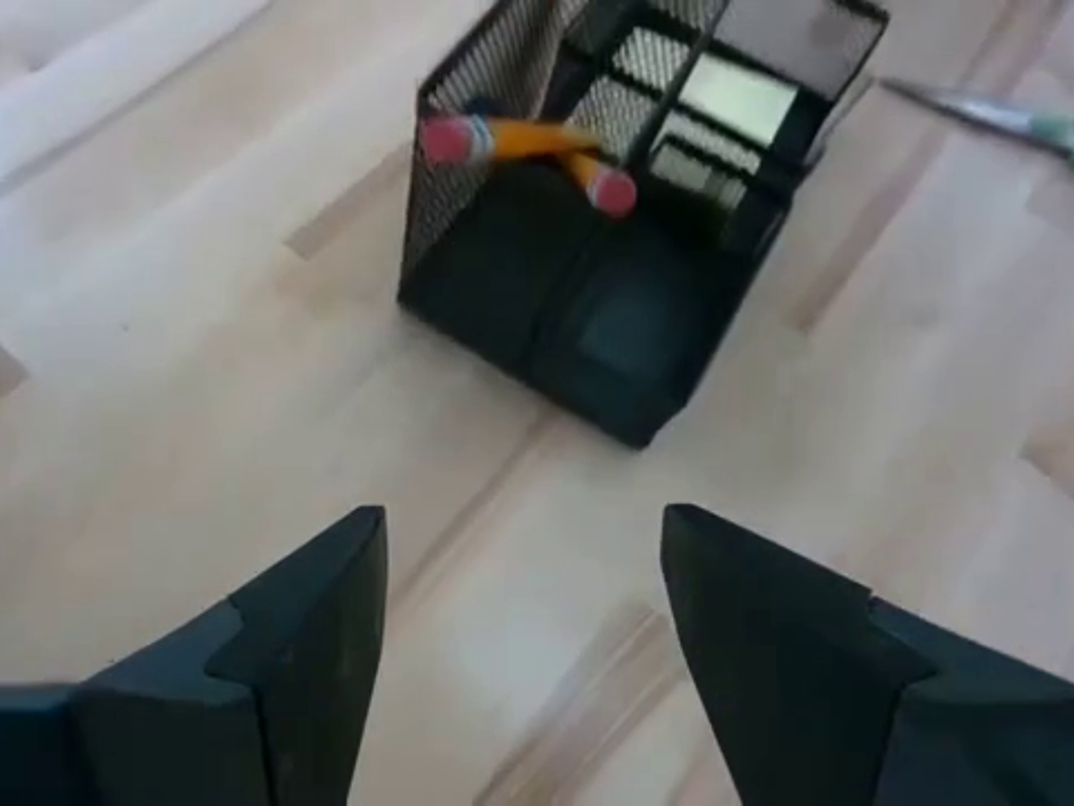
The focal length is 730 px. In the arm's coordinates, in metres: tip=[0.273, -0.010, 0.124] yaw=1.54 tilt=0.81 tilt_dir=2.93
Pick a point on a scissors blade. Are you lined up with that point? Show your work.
Scissors blade: at (1014, 122)
Going straight down, the gripper lands at: (418, 647)
Gap right in the image ≈ 0.280 m
Gap up in the image ≈ 0.245 m
Image right, in the arm's axes = (cos(yaw), sin(yaw)) = (cos(1.54), sin(1.54)) = (0.031, 1.000)
Image up, in the arm's axes = (-sin(yaw), cos(yaw)) = (-1.000, 0.031)
Move = gap right * image right + gap up * image up = 0.280 * (0.031, 1.000) + 0.245 * (-1.000, 0.031) = (-0.236, 0.288) m
New position = tip + move = (0.273, -0.010) + (-0.236, 0.288) = (0.037, 0.278) m
Length of the move = sqrt((-0.236)^2 + 0.288^2) = 0.372 m
Lined up (within 0.02 m)? 0.372 >= 0.02, so no
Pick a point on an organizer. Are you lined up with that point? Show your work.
Organizer: at (591, 301)
Going straight down, the gripper lands at: (418, 647)
Gap right in the image ≈ 0.061 m
Gap up in the image ≈ 0.126 m
Image right, in the arm's axes = (cos(yaw), sin(yaw)) = (cos(1.54), sin(1.54)) = (0.031, 1.000)
Image up, in the arm's axes = (-sin(yaw), cos(yaw)) = (-1.000, 0.031)
Move = gap right * image right + gap up * image up = 0.061 * (0.031, 1.000) + 0.126 * (-1.000, 0.031) = (-0.124, 0.065) m
New position = tip + move = (0.273, -0.010) + (-0.124, 0.065) = (0.149, 0.055) m
Length of the move = sqrt((-0.124)^2 + 0.065^2) = 0.140 m
Lined up (within 0.02 m)? 0.140 >= 0.02, so no
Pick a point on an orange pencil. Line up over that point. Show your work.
Orange pencil: at (466, 137)
Going straight down, the gripper lands at: (418, 647)
Gap right in the image ≈ 0.001 m
Gap up in the image ≈ 0.137 m
Image right, in the arm's axes = (cos(yaw), sin(yaw)) = (cos(1.54), sin(1.54)) = (0.031, 1.000)
Image up, in the arm's axes = (-sin(yaw), cos(yaw)) = (-1.000, 0.031)
Move = gap right * image right + gap up * image up = 0.001 * (0.031, 1.000) + 0.137 * (-1.000, 0.031) = (-0.137, 0.005) m
New position = tip + move = (0.273, -0.010) + (-0.137, 0.005) = (0.136, -0.005) m
Length of the move = sqrt((-0.137)^2 + 0.005^2) = 0.137 m
Lined up already (within 0.02 m)? 0.137 >= 0.02, so no
